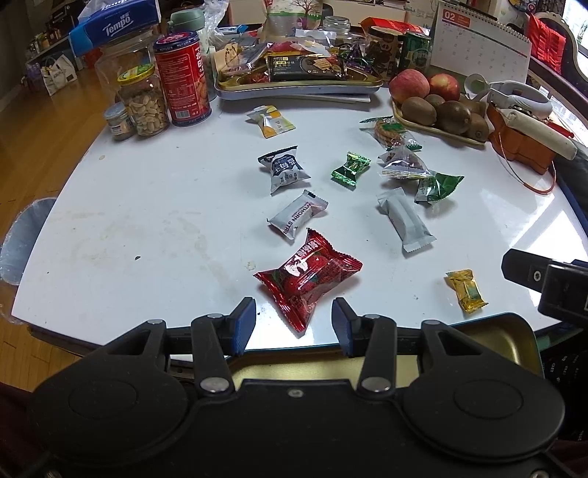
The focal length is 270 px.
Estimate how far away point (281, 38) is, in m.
0.543
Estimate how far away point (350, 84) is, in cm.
41.6
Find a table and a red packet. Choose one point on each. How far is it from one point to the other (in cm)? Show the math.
Table: pixel (147, 221), depth ≈ 30.6 cm
Red packet: pixel (308, 279), depth ≈ 22.9 cm
Gap across the image ≈ 20.4 cm
Depth gap = 30.6 - 22.9 = 7.7 cm
Straight-line distance = √(gap across the image² + depth gap²) = √(20.4² + 7.7²) = 21.8 cm
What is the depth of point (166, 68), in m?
0.329
